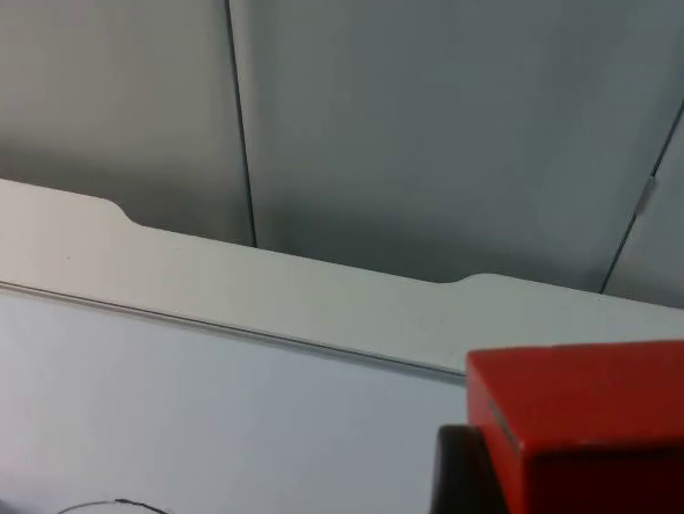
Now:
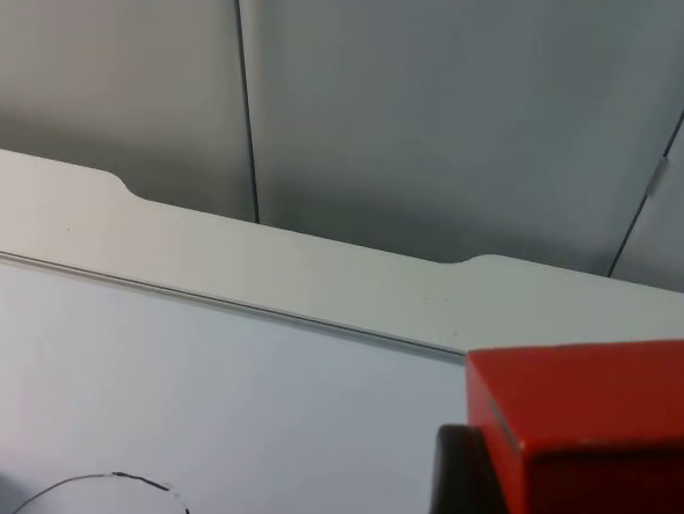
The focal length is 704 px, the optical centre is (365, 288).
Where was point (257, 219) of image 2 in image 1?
[255, 244]
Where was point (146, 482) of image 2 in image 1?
[149, 508]
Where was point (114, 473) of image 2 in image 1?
[117, 500]
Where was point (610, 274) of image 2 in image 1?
[602, 291]
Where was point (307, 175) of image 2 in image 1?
[303, 200]
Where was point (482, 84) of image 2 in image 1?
[472, 109]
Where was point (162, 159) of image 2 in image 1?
[160, 186]
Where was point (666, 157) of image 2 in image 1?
[654, 176]
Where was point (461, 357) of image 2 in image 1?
[459, 377]
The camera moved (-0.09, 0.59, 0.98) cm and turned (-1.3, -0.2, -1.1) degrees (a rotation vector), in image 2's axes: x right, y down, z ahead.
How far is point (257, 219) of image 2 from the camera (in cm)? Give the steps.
In image 1: (255, 244)
Lens distortion: small
Without the rotation = (255, 244) rotated by (1.3, 0.2, 1.1) degrees = (258, 226)
Disparity in y = 226 − 219 = 7 px, too small to triangulate
Depth ≈ 82.0 cm
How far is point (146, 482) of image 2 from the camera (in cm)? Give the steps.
In image 1: (149, 508)
Lens distortion: small
Without the rotation = (149, 508) rotated by (1.3, 0.2, 1.1) degrees = (149, 486)
Disparity in y = 486 − 482 = 4 px, too small to triangulate
Depth ≈ 53.0 cm
